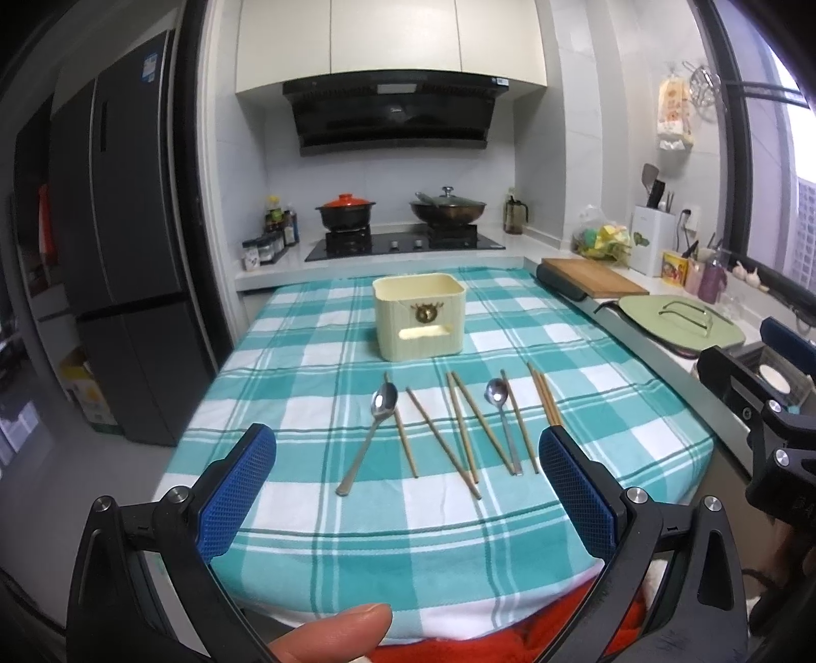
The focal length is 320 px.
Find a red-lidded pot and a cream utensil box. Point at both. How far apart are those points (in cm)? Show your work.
Red-lidded pot: pixel (347, 212), depth: about 113.4 cm
Cream utensil box: pixel (417, 309), depth: about 53.6 cm
Gap in the image plane: about 49.8 cm
Depth gap = 113.4 - 53.6 = 59.8 cm
Total distance = sqrt(gap in the image plane^2 + depth gap^2) = sqrt(49.8^2 + 59.8^2) = 77.8 cm
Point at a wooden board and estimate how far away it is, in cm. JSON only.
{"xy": [593, 277], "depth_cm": 76.0}
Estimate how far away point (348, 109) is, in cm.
105.6
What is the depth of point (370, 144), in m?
1.269
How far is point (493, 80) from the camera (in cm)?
89.5
